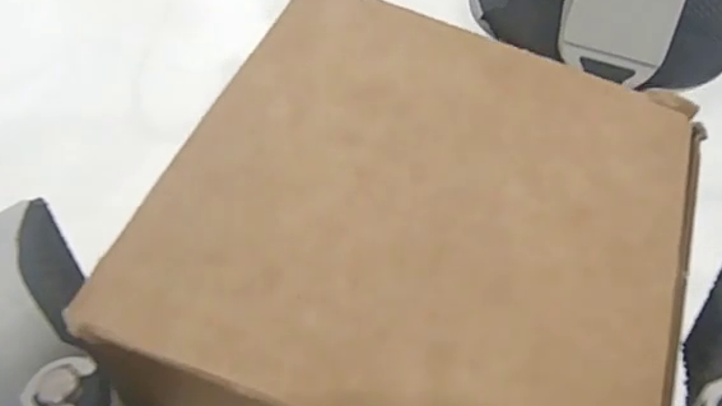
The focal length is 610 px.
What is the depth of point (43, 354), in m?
0.08
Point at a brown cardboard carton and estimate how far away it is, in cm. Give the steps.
Location: (400, 288)
Endpoints: (161, 179), (673, 368)
Span in pixels = sqrt((673 - 161)**2 + (368 - 179)**2) = 546 px
True span ~ 8.2 cm
Depth = focal length * true span / span in pixels = 610 * 8.2 / 546 = 9.2 cm
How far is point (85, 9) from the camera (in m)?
0.22
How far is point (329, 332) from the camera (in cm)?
8.3
